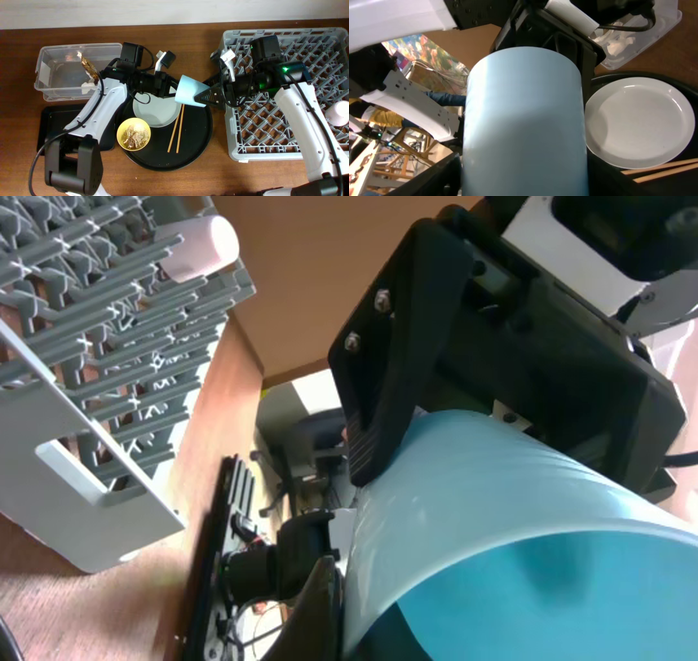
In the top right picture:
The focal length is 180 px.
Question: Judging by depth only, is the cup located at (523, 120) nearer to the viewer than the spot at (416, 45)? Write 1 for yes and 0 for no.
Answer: 1

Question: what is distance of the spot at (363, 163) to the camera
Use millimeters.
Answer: approximately 1414 millimeters

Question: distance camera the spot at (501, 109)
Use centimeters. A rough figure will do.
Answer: approximately 8 centimeters

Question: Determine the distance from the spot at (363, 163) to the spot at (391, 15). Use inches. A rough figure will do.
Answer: approximately 70 inches

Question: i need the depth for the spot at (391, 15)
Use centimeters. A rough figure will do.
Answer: approximately 20 centimeters

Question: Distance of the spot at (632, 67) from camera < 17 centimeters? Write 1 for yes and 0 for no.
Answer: 0

